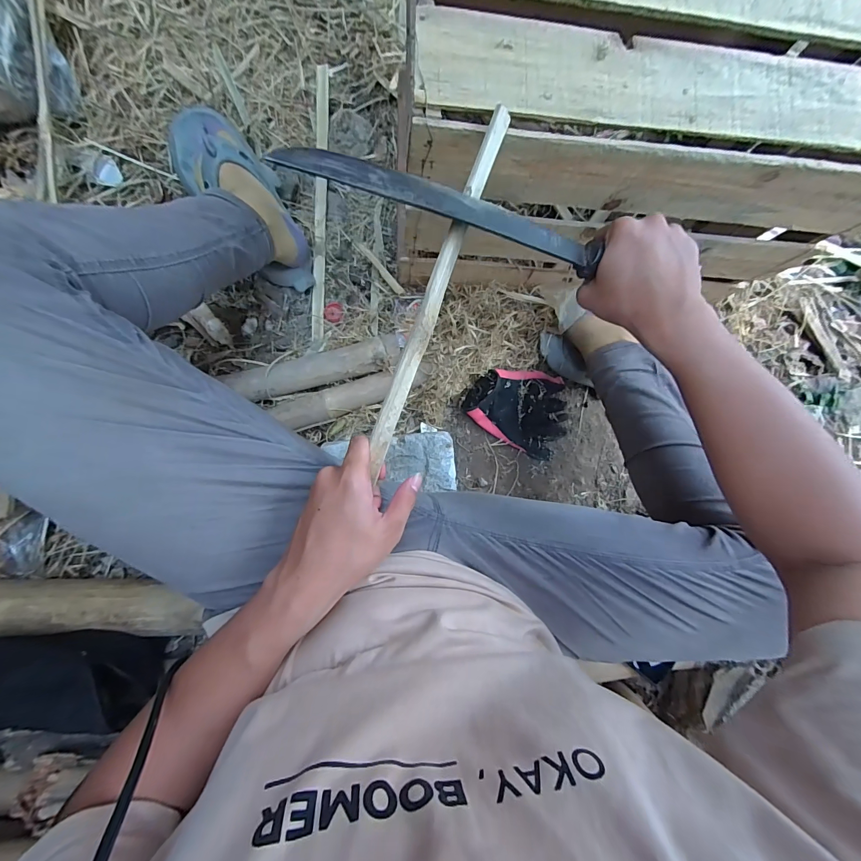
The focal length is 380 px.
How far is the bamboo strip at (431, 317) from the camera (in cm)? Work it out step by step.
Edge pixels: (505, 106), (370, 471)
Real size ≈ 34.8 cm
Size in the image = sqrt((505 - 370)^2 + (471 - 106)^2) = 389 px
Depth = focal length * real size / size in the image = 380 * 34.8 / 389 = 34.0 cm
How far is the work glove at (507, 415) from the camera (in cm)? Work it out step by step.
Edge pixels: (460, 407), (566, 407)
Real size ≈ 18.5 cm
Size in the image = 566 - 460 = 106 px
Depth = focal length * real size / size in the image = 380 * 18.5 / 106 = 66.3 cm
